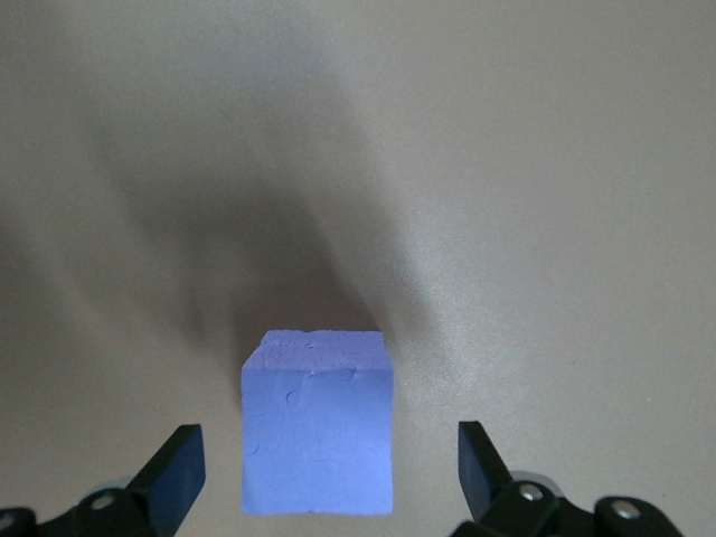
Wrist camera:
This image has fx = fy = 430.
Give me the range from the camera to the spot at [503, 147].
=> 8.4 inches
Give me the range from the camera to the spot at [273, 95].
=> 8.1 inches
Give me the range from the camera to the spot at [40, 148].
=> 8.1 inches
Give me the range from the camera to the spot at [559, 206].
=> 8.5 inches
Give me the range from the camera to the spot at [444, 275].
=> 8.5 inches
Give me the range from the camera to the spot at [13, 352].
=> 8.4 inches
